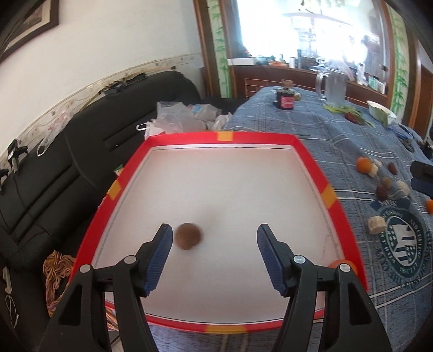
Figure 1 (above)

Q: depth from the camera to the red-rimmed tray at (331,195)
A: around 6.4in
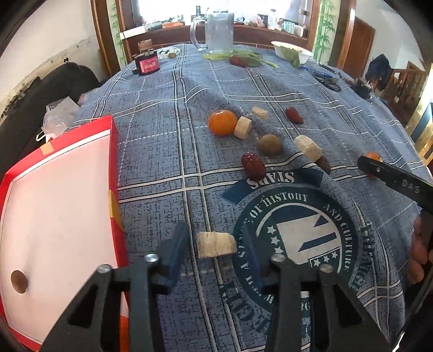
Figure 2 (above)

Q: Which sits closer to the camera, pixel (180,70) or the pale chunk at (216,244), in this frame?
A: the pale chunk at (216,244)
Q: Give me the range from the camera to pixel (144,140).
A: around 7.3in
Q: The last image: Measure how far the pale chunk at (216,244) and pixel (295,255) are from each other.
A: around 2.6in
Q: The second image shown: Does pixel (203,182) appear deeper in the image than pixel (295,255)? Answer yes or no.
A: yes
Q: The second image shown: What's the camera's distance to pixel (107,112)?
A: around 9.0in
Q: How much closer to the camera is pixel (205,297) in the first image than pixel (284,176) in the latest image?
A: 1.6in
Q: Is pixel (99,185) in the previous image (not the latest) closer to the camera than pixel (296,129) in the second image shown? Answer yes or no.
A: no
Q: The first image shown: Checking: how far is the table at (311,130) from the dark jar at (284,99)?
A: around 6.0in
